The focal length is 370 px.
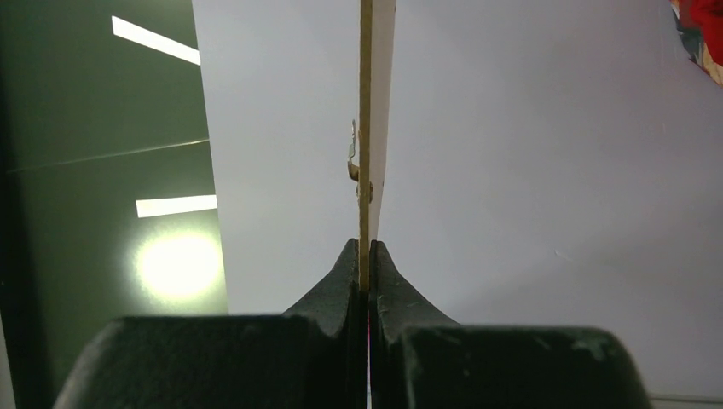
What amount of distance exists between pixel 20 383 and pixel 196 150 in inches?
62.69

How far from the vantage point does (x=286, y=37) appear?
0.726 metres

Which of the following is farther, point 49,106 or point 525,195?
point 49,106

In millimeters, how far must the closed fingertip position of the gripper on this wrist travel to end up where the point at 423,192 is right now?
556

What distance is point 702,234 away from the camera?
56.7 cm

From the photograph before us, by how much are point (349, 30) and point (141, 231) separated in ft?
4.153

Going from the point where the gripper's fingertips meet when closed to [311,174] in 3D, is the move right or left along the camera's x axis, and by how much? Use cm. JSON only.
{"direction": "left", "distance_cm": 11.2}

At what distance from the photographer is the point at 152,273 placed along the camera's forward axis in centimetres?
148.9

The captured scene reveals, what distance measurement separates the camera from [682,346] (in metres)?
0.589

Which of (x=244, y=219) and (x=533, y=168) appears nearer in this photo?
(x=533, y=168)

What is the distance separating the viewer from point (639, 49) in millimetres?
568

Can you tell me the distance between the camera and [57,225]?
1624mm

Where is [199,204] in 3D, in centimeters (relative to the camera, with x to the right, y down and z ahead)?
(-63.7, 0.2, 139.5)

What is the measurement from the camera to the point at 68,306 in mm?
1658

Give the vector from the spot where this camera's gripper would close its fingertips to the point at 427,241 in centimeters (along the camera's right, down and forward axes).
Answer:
(11.4, 5.1, 55.1)

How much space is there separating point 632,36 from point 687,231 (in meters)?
0.318

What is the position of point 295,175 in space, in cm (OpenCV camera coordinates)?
(-14.7, -5.8, 75.0)

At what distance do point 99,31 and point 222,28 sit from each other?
1.068 metres

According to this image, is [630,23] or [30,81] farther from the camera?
[30,81]

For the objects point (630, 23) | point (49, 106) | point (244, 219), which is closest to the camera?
point (630, 23)

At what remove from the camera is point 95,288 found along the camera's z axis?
5.236ft

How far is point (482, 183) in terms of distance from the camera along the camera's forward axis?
659 millimetres

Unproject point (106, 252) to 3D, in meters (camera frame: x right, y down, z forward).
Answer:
(-1.115, 0.205, 1.555)

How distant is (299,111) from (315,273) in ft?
1.078

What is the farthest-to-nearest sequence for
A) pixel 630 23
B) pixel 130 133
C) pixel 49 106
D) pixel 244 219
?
pixel 49 106 → pixel 130 133 → pixel 244 219 → pixel 630 23

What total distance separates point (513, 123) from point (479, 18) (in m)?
0.192

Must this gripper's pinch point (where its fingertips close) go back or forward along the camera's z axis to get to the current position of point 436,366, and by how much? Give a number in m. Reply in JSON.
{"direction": "back", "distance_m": 0.117}
